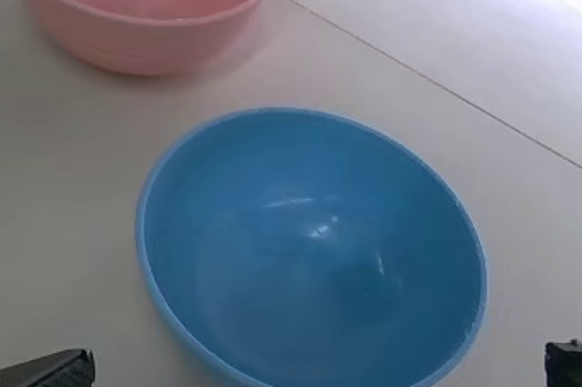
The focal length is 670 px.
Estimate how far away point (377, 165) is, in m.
0.279
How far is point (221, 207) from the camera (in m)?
0.276
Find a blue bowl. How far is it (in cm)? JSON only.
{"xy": [309, 257], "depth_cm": 29.0}
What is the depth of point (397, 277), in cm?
28.2
